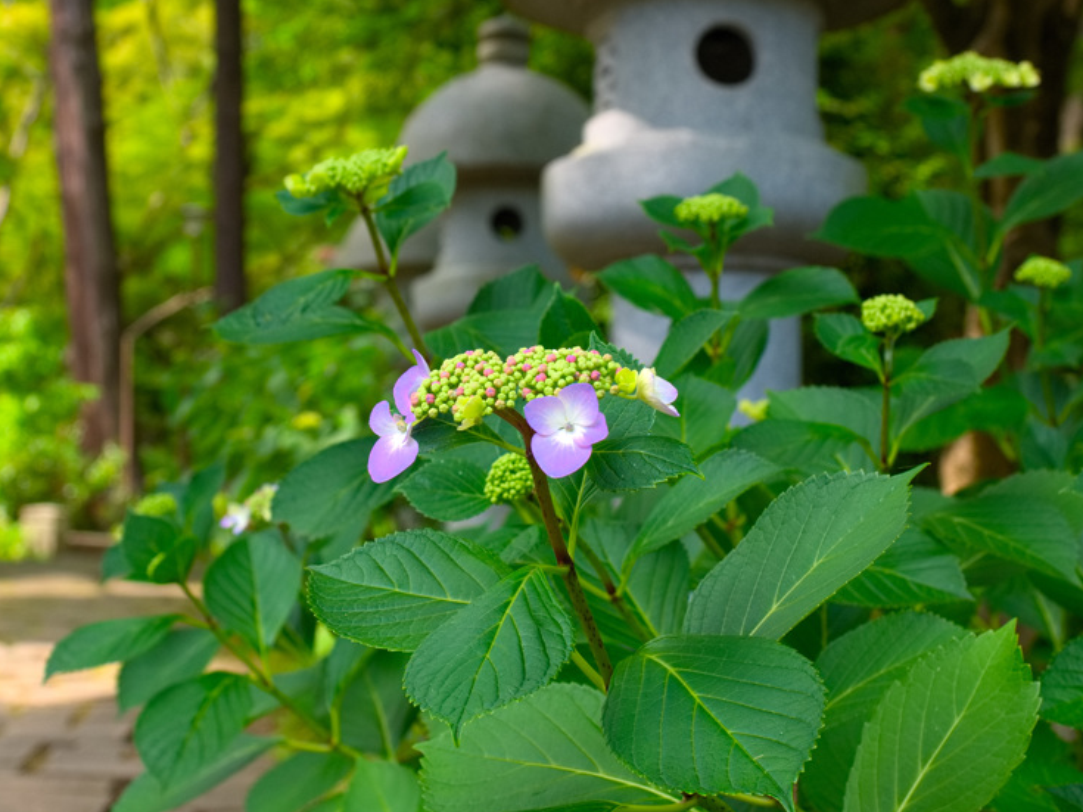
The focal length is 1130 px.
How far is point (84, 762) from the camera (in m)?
3.375
